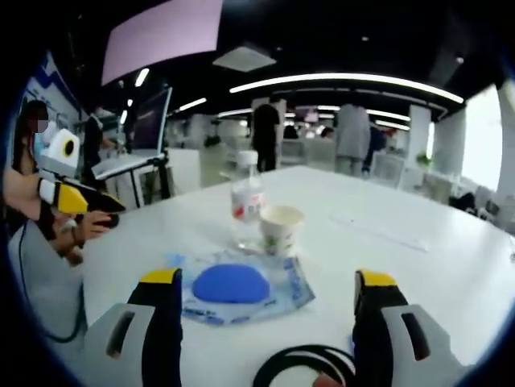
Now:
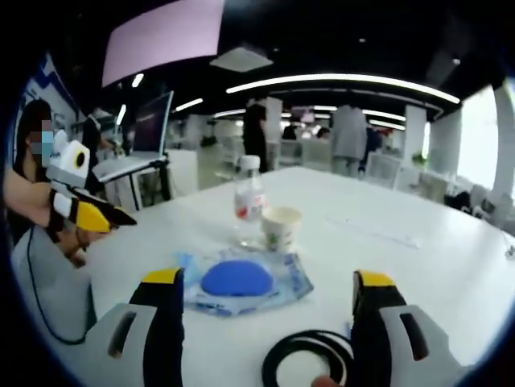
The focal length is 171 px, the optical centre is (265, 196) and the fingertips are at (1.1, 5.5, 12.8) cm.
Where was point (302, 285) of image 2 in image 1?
[302, 293]
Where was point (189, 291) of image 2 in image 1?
[183, 294]
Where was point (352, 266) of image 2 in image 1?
[354, 267]
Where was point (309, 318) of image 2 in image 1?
[309, 330]
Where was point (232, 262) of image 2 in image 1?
[227, 265]
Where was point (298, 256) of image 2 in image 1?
[298, 261]
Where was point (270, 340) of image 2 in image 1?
[265, 353]
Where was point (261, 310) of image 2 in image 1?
[255, 320]
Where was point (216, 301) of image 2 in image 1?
[206, 307]
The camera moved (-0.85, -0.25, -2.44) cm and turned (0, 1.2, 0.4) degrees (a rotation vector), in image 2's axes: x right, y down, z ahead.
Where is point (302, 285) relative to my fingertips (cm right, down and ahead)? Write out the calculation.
Match in image 1: (302, 293)
Lens distortion: too large to triangulate
Depth by eye ≈ 22.1 cm
Right of the camera ≈ 5.3 cm
Down from the camera ≈ 12.9 cm
Offset = (right, down, depth) − fingertips = (5.3, 12.9, 22.1) − (1.1, 5.5, 12.8) = (4.2, 7.4, 9.3) cm
Would the fingertips close on that exact spot? no
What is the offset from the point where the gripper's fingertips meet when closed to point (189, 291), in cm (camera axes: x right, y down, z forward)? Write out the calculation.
Match in image 1: (183, 294)
Lens distortion: too large to triangulate
Depth by eye ≈ 20.6 cm
Right of the camera ≈ -11.2 cm
Down from the camera ≈ 14.0 cm
Offset = (right, down, depth) − fingertips = (-11.2, 14.0, 20.6) − (1.1, 5.5, 12.8) = (-12.3, 8.5, 7.8) cm
Would the fingertips close on that exact spot? no
